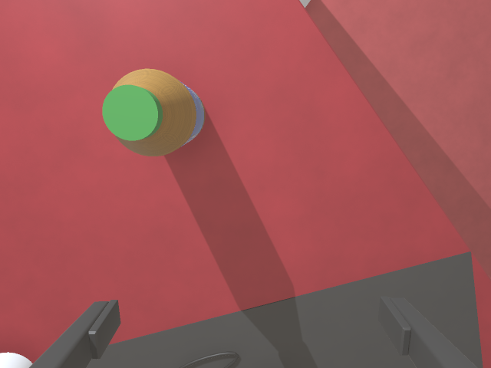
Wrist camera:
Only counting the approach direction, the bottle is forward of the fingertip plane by 9 centimetres.
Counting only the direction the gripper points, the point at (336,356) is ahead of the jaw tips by 24 centimetres.
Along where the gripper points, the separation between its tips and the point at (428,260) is 25 centimetres.
